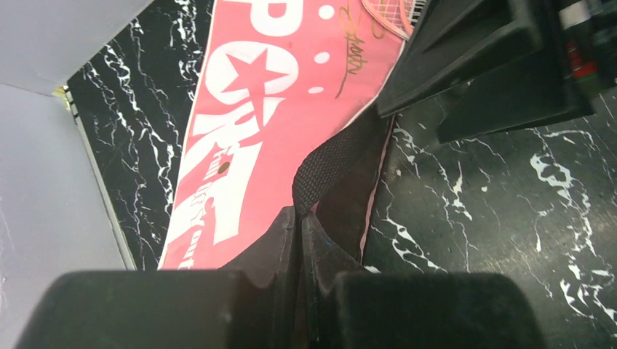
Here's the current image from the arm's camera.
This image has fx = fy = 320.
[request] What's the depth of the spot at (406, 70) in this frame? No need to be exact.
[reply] Around 17 centimetres.
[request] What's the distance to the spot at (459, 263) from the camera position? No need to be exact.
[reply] Around 34 centimetres.
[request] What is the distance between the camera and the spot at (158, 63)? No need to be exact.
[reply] Around 50 centimetres.
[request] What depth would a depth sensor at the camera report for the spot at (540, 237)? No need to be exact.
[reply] Around 32 centimetres.
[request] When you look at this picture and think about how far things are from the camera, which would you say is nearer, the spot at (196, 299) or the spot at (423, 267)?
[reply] The spot at (196, 299).
